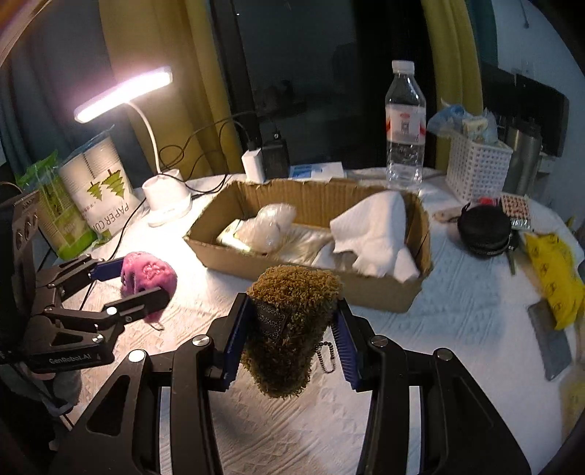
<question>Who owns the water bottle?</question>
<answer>Can't tell from the photo</answer>
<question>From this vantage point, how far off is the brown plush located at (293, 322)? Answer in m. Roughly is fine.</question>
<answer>~0.10 m.</answer>
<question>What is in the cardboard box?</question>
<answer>White cloth-like items</answer>
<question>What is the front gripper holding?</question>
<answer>A brown, fuzzy plush-like object</answer>
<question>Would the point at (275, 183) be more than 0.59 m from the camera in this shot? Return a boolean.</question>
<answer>False</answer>
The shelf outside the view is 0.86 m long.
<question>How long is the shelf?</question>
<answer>0.86 m</answer>
